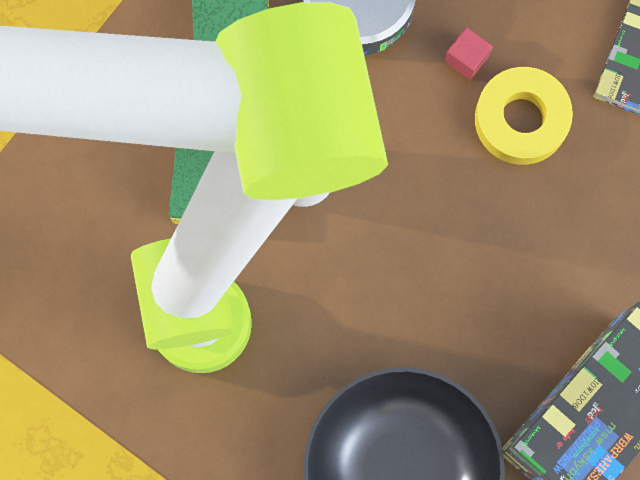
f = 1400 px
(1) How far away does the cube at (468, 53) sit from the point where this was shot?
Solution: About 1.037 m
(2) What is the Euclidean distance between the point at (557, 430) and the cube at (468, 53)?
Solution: About 0.290 m
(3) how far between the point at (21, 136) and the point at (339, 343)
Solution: About 0.285 m
